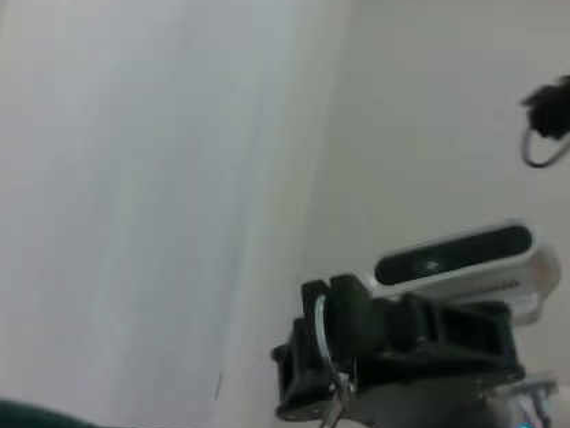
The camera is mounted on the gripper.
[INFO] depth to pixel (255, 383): 4.7 feet.
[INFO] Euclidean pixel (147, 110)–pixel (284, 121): 1.7 feet.
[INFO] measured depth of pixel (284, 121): 4.5 feet.
